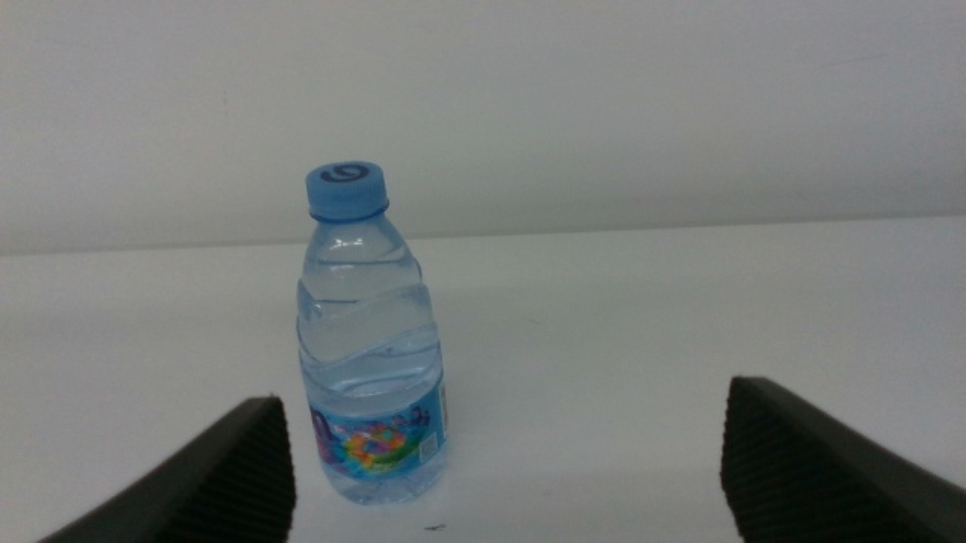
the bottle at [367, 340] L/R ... left
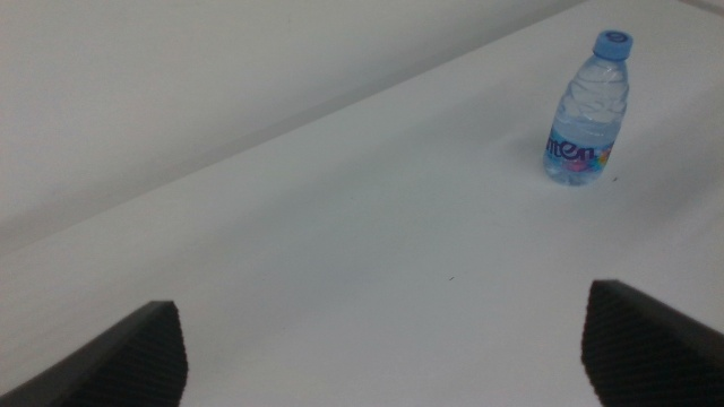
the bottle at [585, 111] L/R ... right
